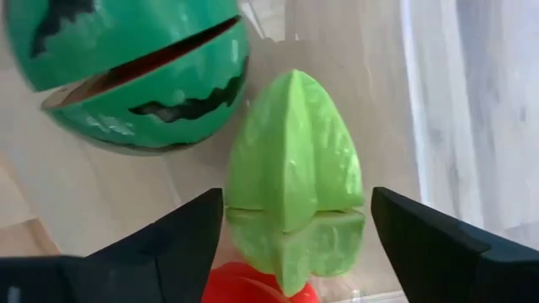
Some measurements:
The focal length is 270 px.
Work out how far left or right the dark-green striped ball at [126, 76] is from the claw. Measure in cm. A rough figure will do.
Left: 5 cm
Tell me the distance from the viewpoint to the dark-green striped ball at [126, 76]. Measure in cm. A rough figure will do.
6 cm
